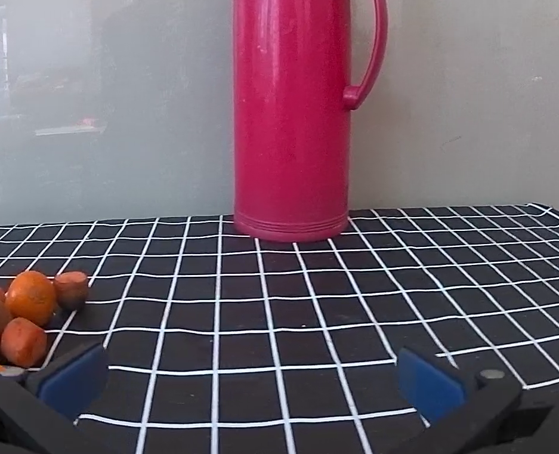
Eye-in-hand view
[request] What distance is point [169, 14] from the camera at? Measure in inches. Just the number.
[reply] 18.7
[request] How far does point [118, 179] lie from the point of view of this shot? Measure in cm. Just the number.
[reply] 52.9
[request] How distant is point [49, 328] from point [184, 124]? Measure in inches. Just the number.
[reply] 12.2
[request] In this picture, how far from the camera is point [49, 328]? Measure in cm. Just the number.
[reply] 28.6
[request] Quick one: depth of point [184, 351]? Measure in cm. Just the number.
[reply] 27.3
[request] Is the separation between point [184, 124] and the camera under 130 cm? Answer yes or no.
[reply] Yes.
